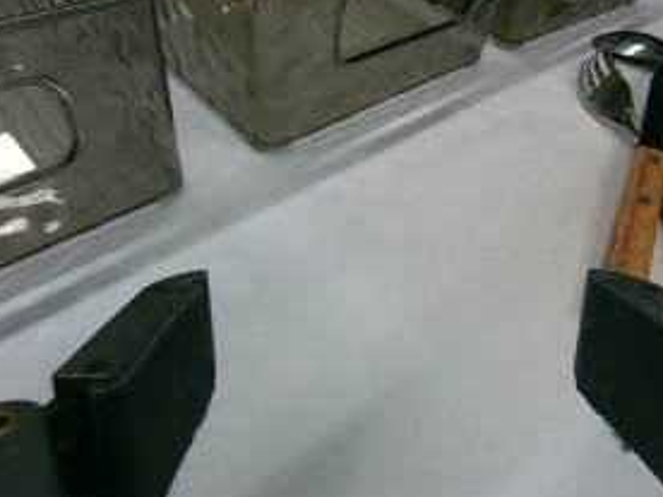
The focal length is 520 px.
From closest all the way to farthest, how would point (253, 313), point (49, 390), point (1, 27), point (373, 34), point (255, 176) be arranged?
point (1, 27) → point (49, 390) → point (253, 313) → point (255, 176) → point (373, 34)

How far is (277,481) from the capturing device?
13.7cm

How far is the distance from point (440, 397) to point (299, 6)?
137 millimetres

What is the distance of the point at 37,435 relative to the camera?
6.0cm

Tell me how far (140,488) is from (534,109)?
258mm

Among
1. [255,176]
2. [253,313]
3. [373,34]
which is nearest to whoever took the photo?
[253,313]

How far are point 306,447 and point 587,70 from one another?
25.1 centimetres

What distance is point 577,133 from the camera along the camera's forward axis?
10.04 inches

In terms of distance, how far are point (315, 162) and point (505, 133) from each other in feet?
0.316

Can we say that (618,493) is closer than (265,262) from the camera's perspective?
Yes

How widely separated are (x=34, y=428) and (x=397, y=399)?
0.366ft

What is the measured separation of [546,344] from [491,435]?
0.135 ft

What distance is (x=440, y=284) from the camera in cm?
18.6

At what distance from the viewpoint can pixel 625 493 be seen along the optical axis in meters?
0.141

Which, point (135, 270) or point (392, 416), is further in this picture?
point (135, 270)

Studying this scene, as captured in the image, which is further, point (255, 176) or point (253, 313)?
point (255, 176)

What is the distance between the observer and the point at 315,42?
0.196m

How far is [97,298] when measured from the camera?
171 mm

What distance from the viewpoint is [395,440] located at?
14.7cm

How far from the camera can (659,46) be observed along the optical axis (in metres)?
0.307

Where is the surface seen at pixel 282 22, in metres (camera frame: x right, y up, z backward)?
(-0.017, 0.077, -0.182)

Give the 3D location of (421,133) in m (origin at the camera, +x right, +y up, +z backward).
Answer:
(0.042, 0.054, -0.243)

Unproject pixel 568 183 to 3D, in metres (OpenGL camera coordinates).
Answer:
(0.106, 0.029, -0.229)
